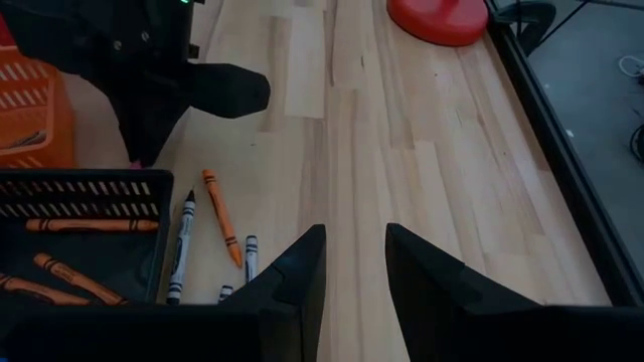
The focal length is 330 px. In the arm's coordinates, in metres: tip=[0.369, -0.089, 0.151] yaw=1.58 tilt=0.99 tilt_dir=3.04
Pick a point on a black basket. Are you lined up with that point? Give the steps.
Black basket: at (117, 257)
Going straight down, the gripper lands at: (306, 332)
Offset right in the picture ≈ -0.143 m
Offset up in the picture ≈ 0.045 m
Picture right, in the arm's axes = (cos(yaw), sin(yaw)) = (cos(1.58), sin(1.58)) = (-0.009, 1.000)
Picture up, in the arm's axes = (-sin(yaw), cos(yaw)) = (-1.000, -0.009)
Move = offset right × picture right + offset up × picture up = -0.143 × (-0.009, 1.000) + 0.045 × (-1.000, -0.009) = (-0.044, -0.143) m
Goal = tip + move = (0.369, -0.089) + (-0.044, -0.143) = (0.325, -0.232) m
Distance to move = √((-0.044)² + (-0.143)²) = 0.150 m
Lined up (within 0.02 m)? 0.150 ≥ 0.02, so no
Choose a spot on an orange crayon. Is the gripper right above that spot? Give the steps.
Orange crayon: at (208, 174)
Going straight down, the gripper lands at: (306, 332)
Offset right in the picture ≈ -0.091 m
Offset up in the picture ≈ 0.122 m
Picture right, in the arm's axes = (cos(yaw), sin(yaw)) = (cos(1.58), sin(1.58)) = (-0.009, 1.000)
Picture up, in the arm's axes = (-sin(yaw), cos(yaw)) = (-1.000, -0.009)
Move = offset right × picture right + offset up × picture up = -0.091 × (-0.009, 1.000) + 0.122 × (-1.000, -0.009) = (-0.121, -0.092) m
Goal = tip + move = (0.369, -0.089) + (-0.121, -0.092) = (0.248, -0.181) m
Distance to move = √((-0.121)² + (-0.092)²) = 0.152 m
Lined up (within 0.02 m)? 0.152 ≥ 0.02, so no
